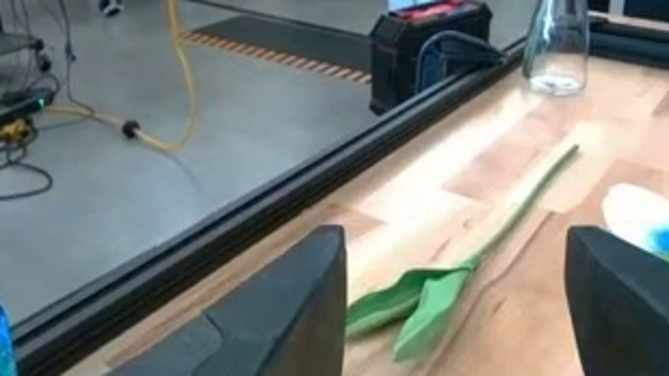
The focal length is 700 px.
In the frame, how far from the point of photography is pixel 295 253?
0.095m

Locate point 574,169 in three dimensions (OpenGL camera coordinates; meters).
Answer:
(0.169, 0.013, -0.482)

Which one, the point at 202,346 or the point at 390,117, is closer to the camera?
the point at 202,346

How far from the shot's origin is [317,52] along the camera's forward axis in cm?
333.6

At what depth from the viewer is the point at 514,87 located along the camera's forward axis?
0.619m

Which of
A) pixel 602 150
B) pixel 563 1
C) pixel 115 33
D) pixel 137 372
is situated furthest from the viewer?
pixel 115 33

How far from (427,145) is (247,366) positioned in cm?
46.2

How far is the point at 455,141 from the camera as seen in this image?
0.525 metres

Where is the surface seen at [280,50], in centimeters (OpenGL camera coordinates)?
(-25.5, 66.5, -337.7)

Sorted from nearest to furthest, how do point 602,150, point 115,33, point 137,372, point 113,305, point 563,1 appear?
point 137,372 → point 113,305 → point 602,150 → point 563,1 → point 115,33

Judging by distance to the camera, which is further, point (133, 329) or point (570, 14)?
point (570, 14)

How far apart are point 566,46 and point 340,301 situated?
1.822 feet

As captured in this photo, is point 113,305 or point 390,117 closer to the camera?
point 113,305

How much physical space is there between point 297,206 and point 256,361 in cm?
37.2

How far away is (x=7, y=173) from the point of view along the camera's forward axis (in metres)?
2.319

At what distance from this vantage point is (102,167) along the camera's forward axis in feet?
7.670

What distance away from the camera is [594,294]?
0.305 feet

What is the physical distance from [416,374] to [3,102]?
9.260 feet

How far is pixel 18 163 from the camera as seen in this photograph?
237.9 centimetres

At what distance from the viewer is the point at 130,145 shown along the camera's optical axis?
248.2 cm

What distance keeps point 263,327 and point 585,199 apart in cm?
40.5

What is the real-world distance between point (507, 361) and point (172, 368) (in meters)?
0.278

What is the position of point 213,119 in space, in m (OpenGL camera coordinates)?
(-0.447, 0.259, -2.661)
